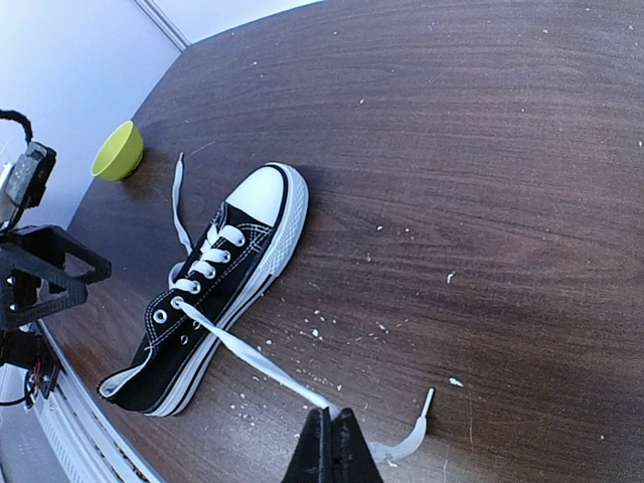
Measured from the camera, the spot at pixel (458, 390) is 7.2 inches away.
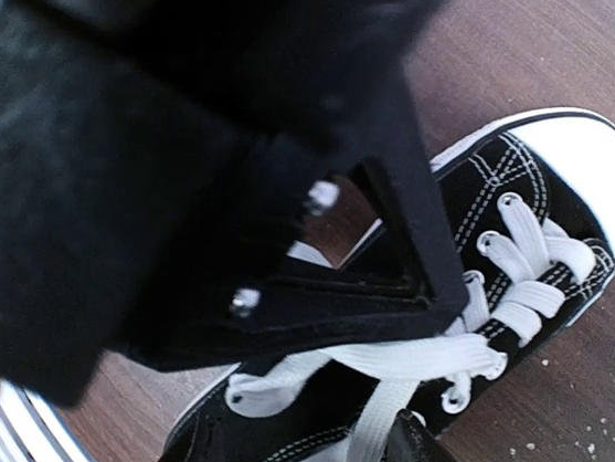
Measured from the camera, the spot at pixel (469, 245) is 5.1 inches away.
